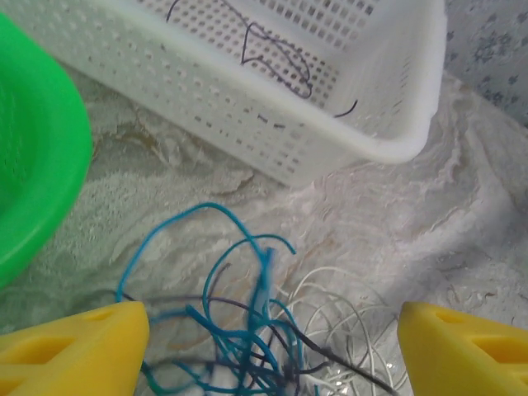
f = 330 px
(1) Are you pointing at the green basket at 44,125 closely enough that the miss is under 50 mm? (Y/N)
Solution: N.
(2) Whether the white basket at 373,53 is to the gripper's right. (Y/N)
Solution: Y.
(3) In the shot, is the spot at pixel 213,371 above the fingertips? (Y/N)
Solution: N.
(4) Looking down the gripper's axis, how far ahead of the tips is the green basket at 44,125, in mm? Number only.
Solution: 50
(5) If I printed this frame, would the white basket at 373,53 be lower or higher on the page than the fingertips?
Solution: Higher.
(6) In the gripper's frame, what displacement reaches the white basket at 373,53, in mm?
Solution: right by 102, then up by 64, then forward by 290
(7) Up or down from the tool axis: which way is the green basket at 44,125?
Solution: up
